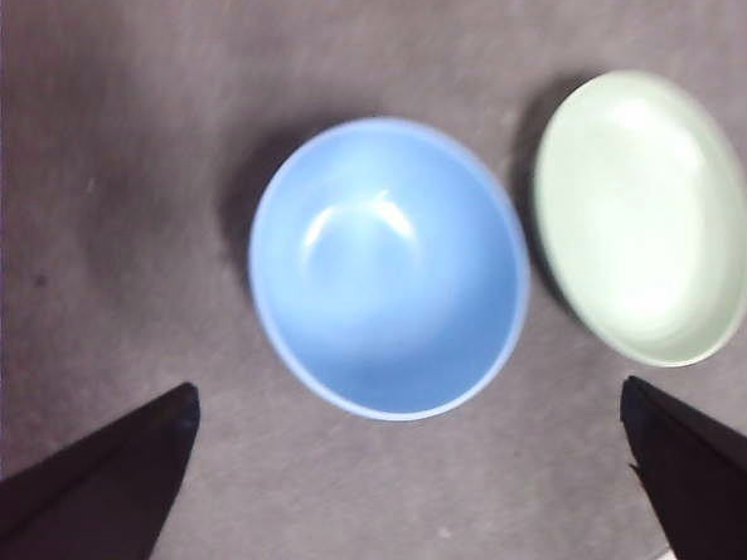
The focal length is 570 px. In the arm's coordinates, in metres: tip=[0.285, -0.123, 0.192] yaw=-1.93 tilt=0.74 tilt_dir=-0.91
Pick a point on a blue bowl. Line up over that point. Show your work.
Blue bowl: pixel (391, 263)
Spot straight below the gripper: (259, 403)
Error right in the picture ≈ 0.064 m
Error up in the picture ≈ 0.073 m
Picture right, in the arm's axes = (cos(yaw), sin(yaw)) = (cos(-1.93), sin(-1.93)) = (-0.352, -0.936)
Picture up, in the arm's axes = (-sin(yaw), cos(yaw)) = (0.936, -0.352)
Move = error right × picture right + error up × picture up = 0.064 × (-0.352, -0.936) + 0.073 × (0.936, -0.352) = (0.046, -0.086) m
Goal = tip + move = (0.285, -0.123) + (0.046, -0.086) = (0.331, -0.209) m
Length of the move = √(0.046² + (-0.086)²) = 0.098 m
Lined up before the move (within 0.02 m)? 0.098 ≥ 0.02, so no
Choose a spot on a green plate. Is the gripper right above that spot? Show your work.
Green plate: pixel (645, 207)
Spot straight below the gripper: (259, 403)
Error right in the picture ≈ 0.262 m
Error up in the picture ≈ 0.136 m
Picture right, in the arm's axes = (cos(yaw), sin(yaw)) = (cos(-1.93), sin(-1.93)) = (-0.352, -0.936)
Picture up, in the arm's axes = (-sin(yaw), cos(yaw)) = (0.936, -0.352)
Move = error right × picture right + error up × picture up = 0.262 × (-0.352, -0.936) + 0.136 × (0.936, -0.352) = (0.035, -0.293) m
Goal = tip + move = (0.285, -0.123) + (0.035, -0.293) = (0.320, -0.416) m
Length of the move = √(0.035² + (-0.293)²) = 0.295 m
Lined up (within 0.02 m)? 0.295 ≥ 0.02, so no
